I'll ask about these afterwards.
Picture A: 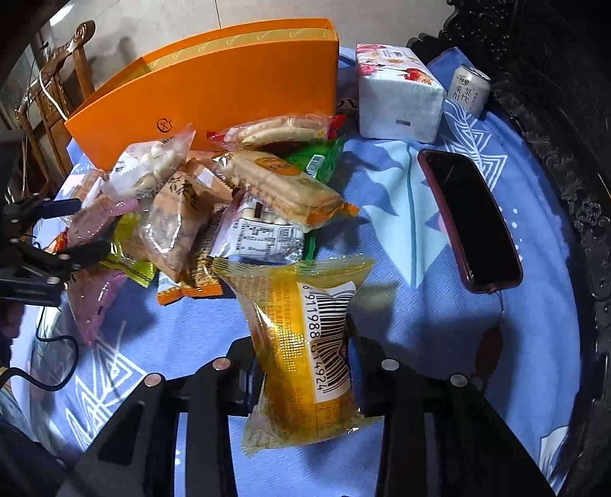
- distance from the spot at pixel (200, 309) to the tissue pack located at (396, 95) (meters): 0.254
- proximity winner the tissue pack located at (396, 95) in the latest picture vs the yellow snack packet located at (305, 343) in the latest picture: yellow snack packet
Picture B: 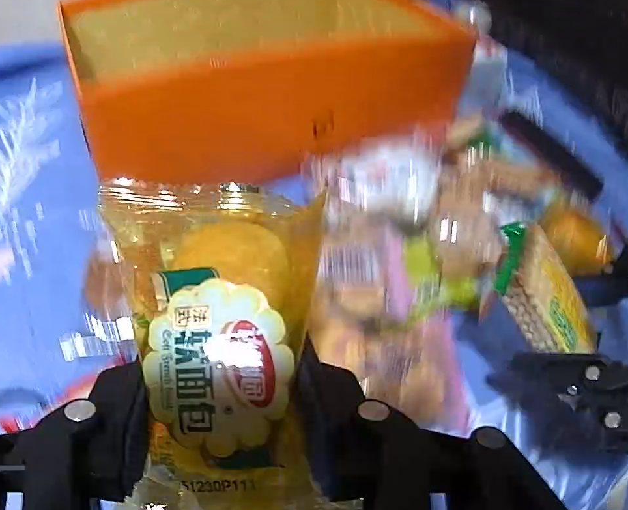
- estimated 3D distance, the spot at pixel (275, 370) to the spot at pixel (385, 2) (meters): 0.426
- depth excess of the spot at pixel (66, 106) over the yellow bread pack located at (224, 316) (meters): 0.256
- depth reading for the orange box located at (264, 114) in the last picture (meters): 0.247
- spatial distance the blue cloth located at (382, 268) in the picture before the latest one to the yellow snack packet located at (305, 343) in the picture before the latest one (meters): 0.099
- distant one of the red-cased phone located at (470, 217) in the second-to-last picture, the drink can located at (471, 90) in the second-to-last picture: drink can
